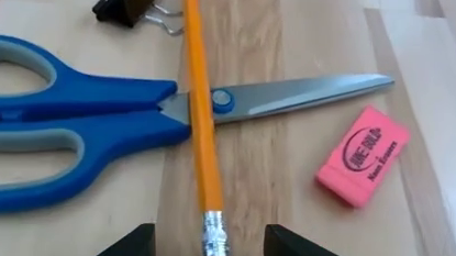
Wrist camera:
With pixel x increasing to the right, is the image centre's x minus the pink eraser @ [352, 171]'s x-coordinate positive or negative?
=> Negative
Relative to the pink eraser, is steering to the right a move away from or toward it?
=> Toward
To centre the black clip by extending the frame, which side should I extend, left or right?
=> Left
